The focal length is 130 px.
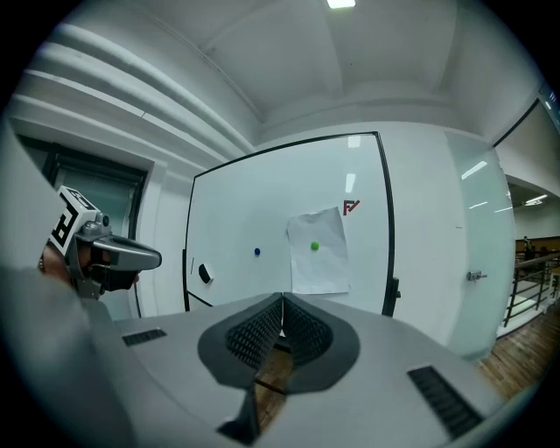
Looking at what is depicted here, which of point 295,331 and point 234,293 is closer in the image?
point 295,331

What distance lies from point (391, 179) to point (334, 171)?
0.880 metres

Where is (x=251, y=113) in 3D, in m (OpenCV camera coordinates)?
(-0.448, -1.693, 1.630)

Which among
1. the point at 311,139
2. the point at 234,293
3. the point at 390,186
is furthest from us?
the point at 234,293

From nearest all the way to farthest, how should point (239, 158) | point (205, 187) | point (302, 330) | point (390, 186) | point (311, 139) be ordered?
point (302, 330), point (390, 186), point (311, 139), point (239, 158), point (205, 187)

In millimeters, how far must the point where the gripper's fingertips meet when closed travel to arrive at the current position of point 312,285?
412

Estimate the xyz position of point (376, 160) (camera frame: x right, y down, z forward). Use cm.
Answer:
(36.7, -24.7, 41.4)

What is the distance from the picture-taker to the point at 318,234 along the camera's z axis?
1.568 ft

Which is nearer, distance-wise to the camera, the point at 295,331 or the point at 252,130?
the point at 295,331

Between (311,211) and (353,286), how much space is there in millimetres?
313

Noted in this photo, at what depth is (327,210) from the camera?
473 millimetres

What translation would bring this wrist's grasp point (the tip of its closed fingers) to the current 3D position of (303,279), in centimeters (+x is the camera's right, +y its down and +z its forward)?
(9.1, 15.5, 37.1)

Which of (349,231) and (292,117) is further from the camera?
(292,117)

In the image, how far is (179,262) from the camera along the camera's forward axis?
94.8 centimetres

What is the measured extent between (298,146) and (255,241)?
1.578 ft

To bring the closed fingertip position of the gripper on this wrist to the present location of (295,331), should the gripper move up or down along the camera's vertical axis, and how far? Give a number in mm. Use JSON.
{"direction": "down", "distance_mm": 21}

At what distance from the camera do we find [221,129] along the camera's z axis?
77.9cm

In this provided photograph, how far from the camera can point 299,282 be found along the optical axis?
1.579 ft

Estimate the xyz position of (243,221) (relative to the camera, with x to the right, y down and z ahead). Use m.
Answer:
(-0.184, -0.015, 0.635)

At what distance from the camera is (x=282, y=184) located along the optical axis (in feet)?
1.869

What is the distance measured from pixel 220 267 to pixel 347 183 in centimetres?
73.9

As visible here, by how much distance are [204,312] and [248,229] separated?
56.8 cm

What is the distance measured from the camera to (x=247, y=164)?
2.219ft

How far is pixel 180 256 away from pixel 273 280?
3.062 ft

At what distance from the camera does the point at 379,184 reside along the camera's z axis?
405 mm

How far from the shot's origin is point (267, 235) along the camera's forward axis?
568 mm

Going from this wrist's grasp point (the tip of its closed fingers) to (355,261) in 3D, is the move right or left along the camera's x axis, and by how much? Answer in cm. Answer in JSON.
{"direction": "right", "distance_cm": 26.3}
